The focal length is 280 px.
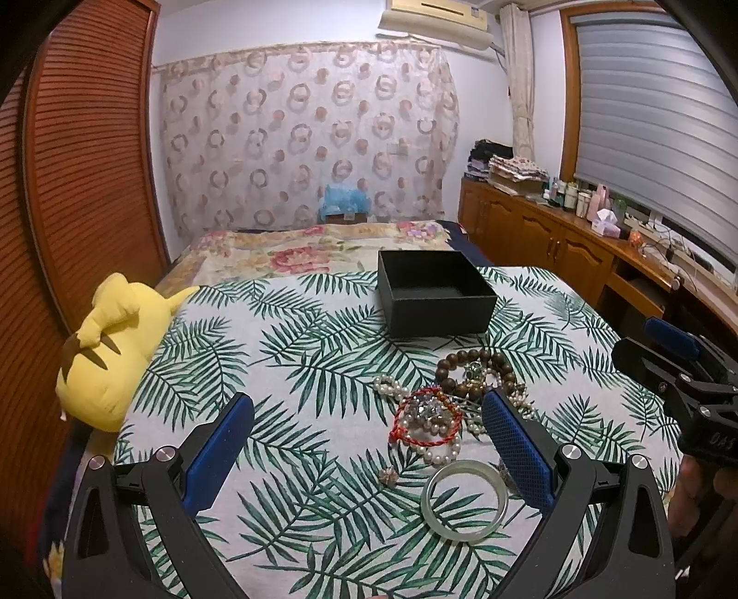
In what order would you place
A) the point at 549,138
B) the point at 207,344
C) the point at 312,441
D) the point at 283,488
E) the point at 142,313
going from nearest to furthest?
the point at 283,488
the point at 312,441
the point at 207,344
the point at 142,313
the point at 549,138

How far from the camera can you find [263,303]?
387mm

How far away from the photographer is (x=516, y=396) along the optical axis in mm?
253

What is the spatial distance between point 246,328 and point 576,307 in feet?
1.709

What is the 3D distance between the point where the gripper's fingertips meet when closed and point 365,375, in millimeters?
159

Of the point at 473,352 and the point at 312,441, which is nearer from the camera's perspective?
the point at 312,441

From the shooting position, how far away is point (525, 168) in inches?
57.68

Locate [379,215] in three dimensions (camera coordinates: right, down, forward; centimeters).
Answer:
(8.6, -78.1, 217.3)

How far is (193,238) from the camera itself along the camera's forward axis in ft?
6.405

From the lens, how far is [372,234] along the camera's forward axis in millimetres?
1427

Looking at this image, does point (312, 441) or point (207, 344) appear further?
point (207, 344)

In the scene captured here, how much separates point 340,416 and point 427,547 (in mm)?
139

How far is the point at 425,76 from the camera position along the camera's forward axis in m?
1.564

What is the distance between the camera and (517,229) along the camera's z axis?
1572 mm

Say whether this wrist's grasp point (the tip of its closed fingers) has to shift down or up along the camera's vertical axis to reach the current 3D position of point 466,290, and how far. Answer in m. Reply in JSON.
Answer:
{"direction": "up", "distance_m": 0.067}

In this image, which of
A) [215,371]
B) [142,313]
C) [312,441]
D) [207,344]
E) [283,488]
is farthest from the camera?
[142,313]

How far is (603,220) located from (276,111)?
7.076 ft

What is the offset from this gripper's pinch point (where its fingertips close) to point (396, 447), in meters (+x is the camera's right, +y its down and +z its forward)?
(0.024, 0.079, 0.091)

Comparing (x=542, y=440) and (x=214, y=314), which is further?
(x=214, y=314)

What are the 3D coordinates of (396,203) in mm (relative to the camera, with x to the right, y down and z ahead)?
(225, -874, 2133)

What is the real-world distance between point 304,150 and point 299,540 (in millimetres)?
2179

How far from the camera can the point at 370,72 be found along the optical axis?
1520 mm

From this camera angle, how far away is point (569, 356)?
303mm

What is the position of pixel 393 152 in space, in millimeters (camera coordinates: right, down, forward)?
(192, -1233, 1918)

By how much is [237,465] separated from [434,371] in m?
0.215

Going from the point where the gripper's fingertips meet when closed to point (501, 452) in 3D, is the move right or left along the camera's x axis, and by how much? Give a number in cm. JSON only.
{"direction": "right", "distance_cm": 4.9}

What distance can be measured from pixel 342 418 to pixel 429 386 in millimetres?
94
